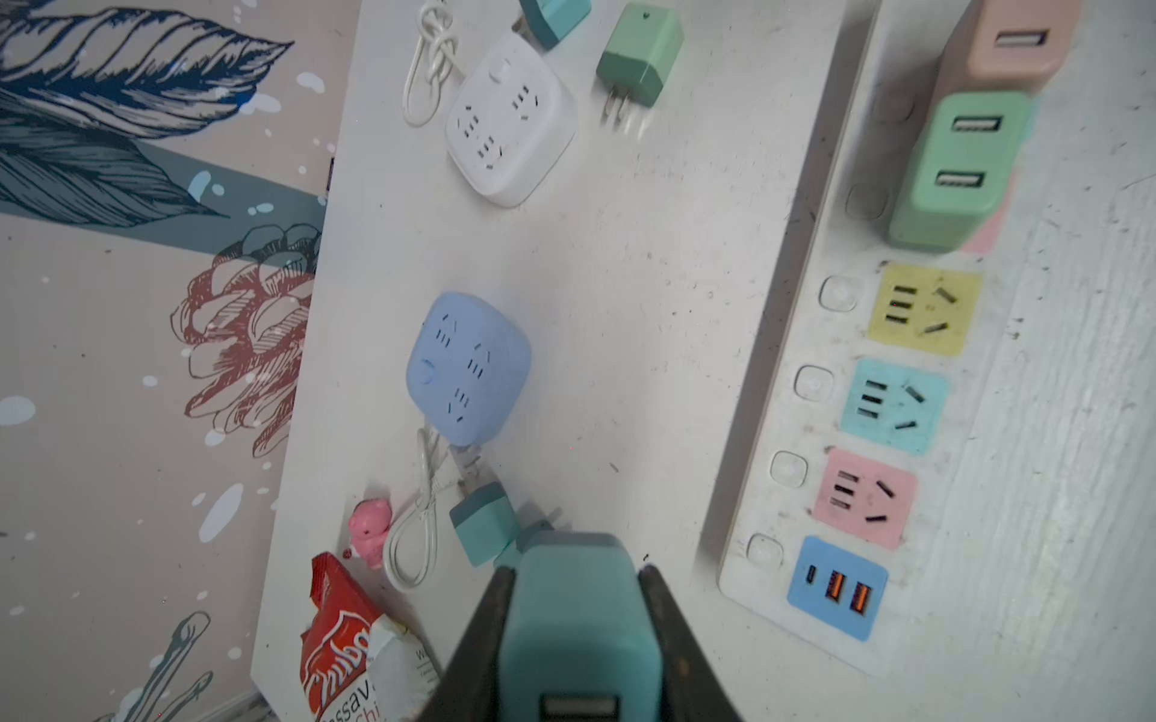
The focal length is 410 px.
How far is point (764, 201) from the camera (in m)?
0.24
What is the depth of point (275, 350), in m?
0.49
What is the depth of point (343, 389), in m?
0.45
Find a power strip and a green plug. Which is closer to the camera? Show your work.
Power strip: at (852, 429), depth: about 19.0 cm
Green plug: at (640, 53), depth: about 25.4 cm
Depths: 19.0 < 25.4
Answer: power strip
